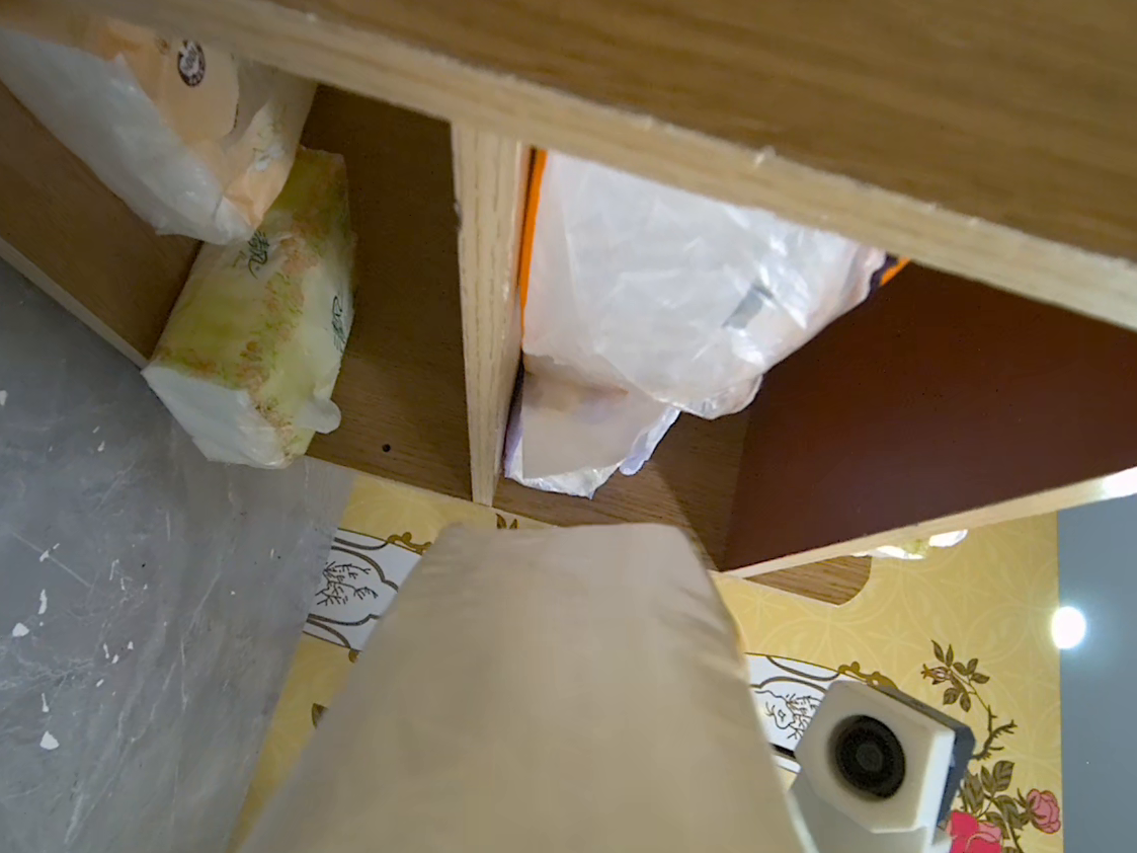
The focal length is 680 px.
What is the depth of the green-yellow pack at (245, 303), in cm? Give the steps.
Actual size: about 7.5 cm
Opposite edges: (180, 295), (353, 317)
Apparent size = sqrt((353 - 180)^2 + (317 - 295)^2) = 174 px
Depth = focal length * actual size / apparent size = 680 * 7.5 / 174 = 29.3 cm
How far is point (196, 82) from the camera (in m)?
0.189
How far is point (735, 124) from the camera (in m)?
0.092
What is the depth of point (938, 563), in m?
0.919
